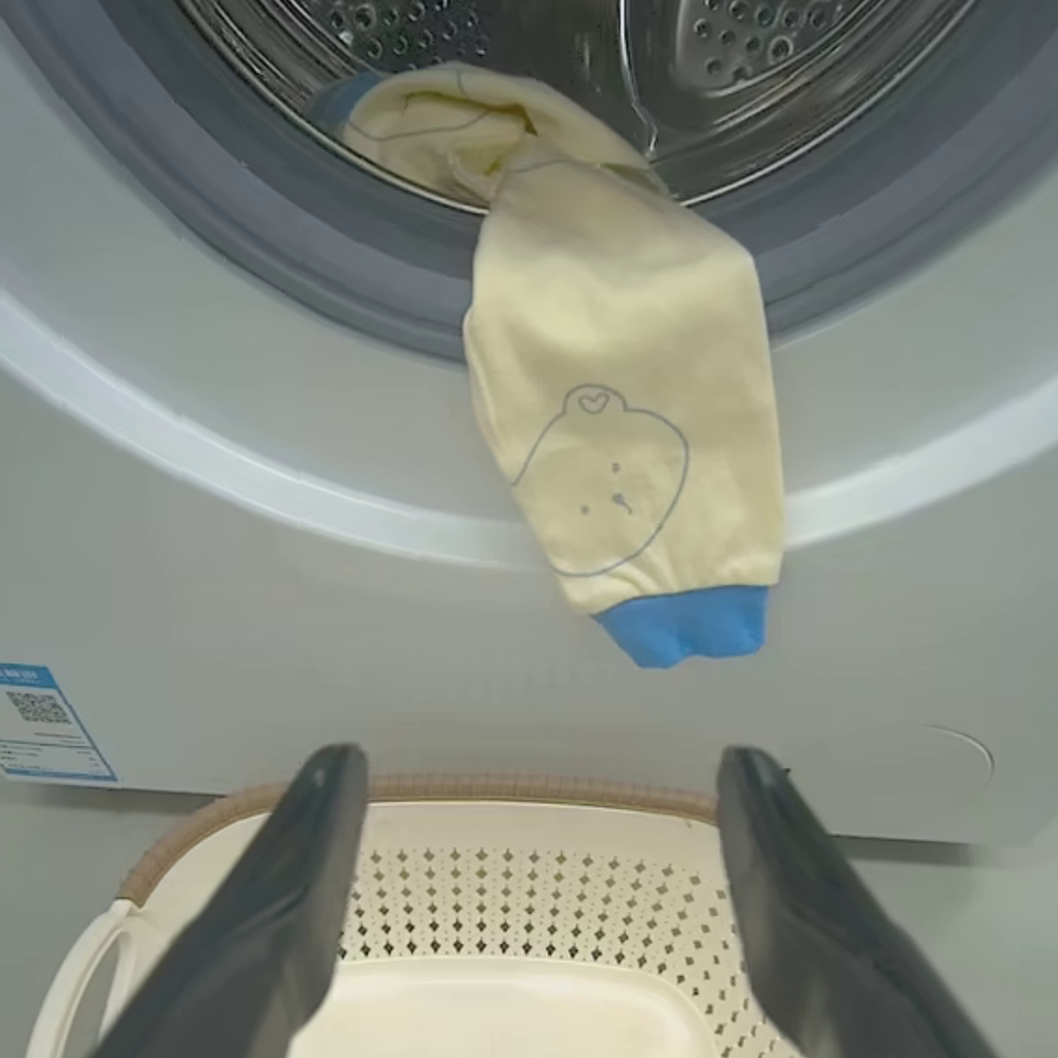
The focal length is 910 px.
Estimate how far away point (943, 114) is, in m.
0.25
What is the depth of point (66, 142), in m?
0.25
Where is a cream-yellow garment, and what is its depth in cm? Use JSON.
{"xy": [619, 357], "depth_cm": 28.8}
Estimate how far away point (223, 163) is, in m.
0.26
